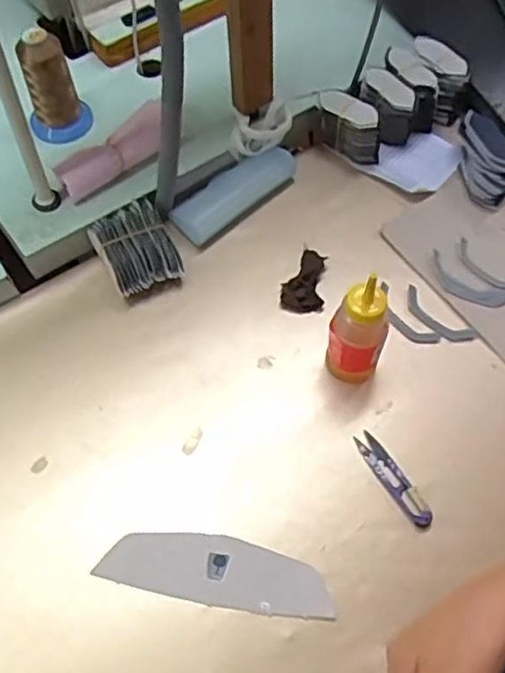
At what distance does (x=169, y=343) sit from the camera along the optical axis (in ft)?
2.20

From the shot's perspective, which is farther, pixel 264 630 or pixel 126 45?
pixel 126 45

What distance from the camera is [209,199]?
745mm

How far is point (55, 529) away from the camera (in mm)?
577

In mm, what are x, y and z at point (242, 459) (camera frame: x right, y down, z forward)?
(-9, 114, 610)

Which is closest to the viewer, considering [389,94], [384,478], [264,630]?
[264,630]

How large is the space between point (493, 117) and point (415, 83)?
0.10 metres

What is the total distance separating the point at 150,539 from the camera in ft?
1.87

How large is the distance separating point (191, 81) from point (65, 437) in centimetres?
47.5

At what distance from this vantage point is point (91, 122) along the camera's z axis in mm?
773

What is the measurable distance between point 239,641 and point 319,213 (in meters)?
0.45

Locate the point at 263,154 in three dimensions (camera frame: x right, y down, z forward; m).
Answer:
(0.013, -0.205, 0.760)

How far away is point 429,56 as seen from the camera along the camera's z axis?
77.0 cm

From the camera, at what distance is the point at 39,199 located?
2.313 ft

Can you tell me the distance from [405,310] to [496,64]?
347 mm

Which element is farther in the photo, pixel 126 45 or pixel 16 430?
pixel 126 45

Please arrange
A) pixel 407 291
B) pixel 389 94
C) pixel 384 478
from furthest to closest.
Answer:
pixel 389 94
pixel 407 291
pixel 384 478

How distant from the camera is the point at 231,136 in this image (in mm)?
757

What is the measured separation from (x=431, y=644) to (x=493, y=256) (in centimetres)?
46.0

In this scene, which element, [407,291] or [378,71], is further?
[378,71]

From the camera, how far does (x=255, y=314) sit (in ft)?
2.26

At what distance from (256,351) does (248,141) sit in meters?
0.25

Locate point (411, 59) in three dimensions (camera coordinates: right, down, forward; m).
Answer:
(0.182, -0.316, 0.771)
